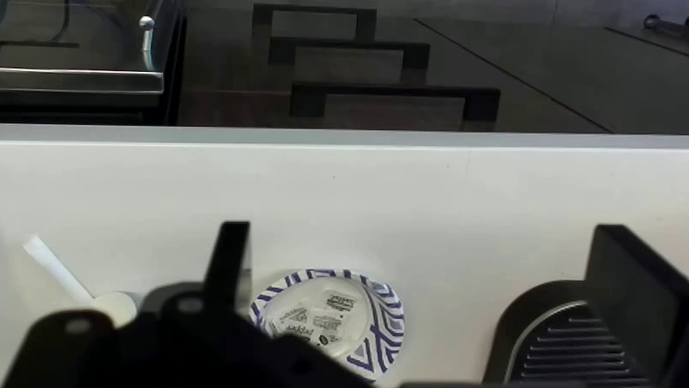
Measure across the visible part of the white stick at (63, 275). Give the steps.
Actual size ≈ 7.3 cm
Endpoints: (29, 240), (89, 301)
Apparent size = √((89 − 29)² + (301 − 240)²) = 86 px
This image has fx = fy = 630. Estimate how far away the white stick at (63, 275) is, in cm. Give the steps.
Distance = focal length × actual size / apparent size = 630 × 7.3 / 86 = 53.5 cm
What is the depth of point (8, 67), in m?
0.52
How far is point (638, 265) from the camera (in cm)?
13.6
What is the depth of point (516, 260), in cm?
59.0
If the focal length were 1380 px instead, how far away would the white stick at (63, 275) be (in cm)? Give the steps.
Distance = focal length × actual size / apparent size = 1380 × 7.3 / 86 = 117.1 cm
